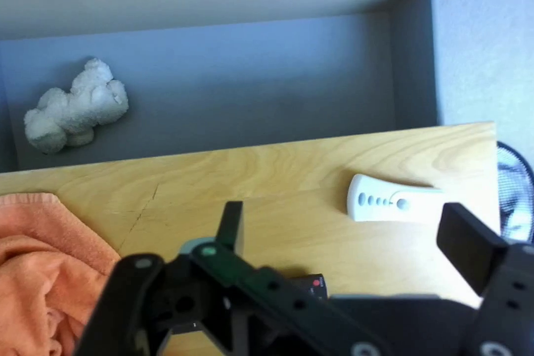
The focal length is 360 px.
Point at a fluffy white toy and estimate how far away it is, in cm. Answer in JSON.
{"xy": [69, 112], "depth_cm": 63.5}
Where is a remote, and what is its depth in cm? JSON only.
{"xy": [383, 200], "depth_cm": 47.5}
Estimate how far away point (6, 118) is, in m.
0.695
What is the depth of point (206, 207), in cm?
48.2
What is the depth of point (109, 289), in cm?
9.6
